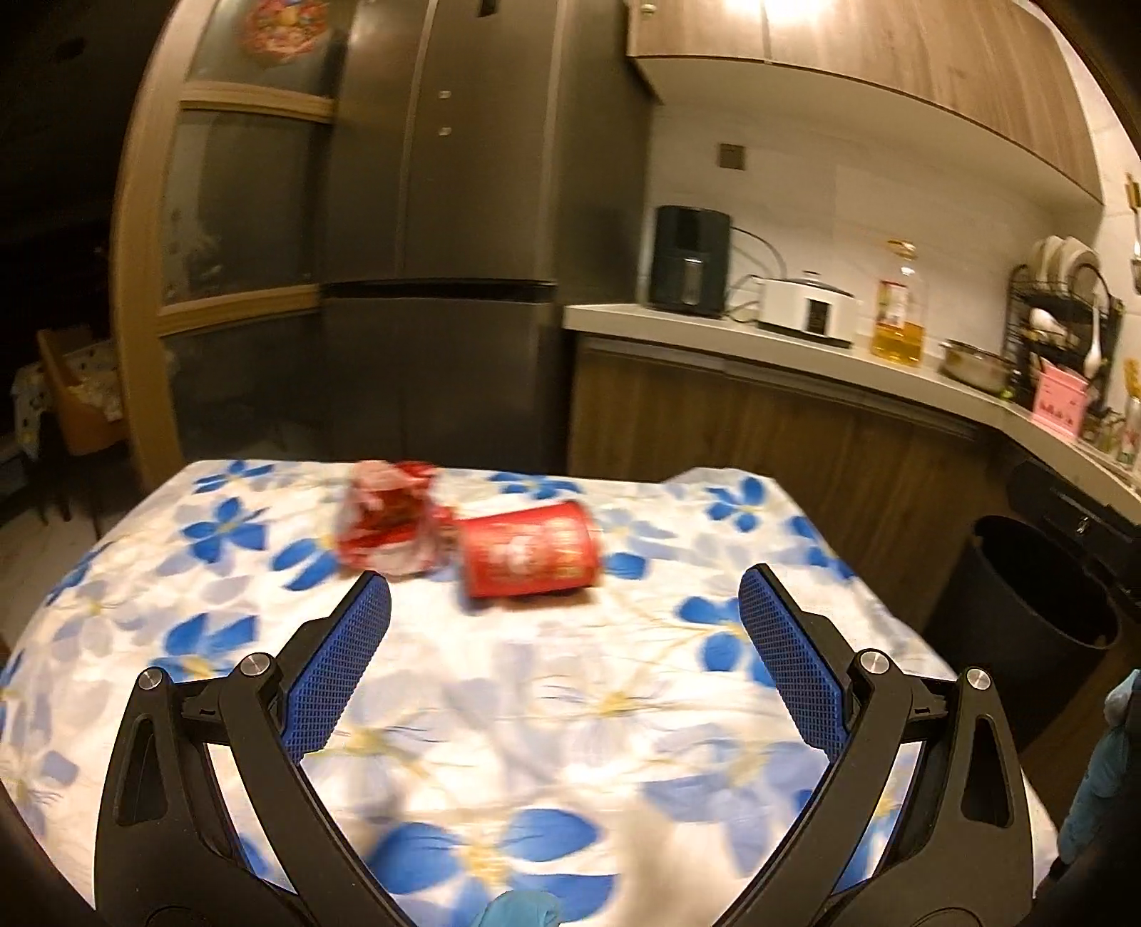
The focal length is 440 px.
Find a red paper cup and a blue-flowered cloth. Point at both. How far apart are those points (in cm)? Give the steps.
Red paper cup: at (528, 552), depth ≈ 26.1 cm
Blue-flowered cloth: at (604, 748), depth ≈ 17.9 cm
Difference across the image ≈ 9.5 cm
Depth difference = 26.1 − 17.9 = 8.2 cm
Distance = √(difference across the image² + depth difference²) = √(9.5² + 8.2²) = 12.5 cm
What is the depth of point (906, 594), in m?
0.756
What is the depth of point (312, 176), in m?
0.920
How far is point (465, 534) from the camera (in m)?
0.259
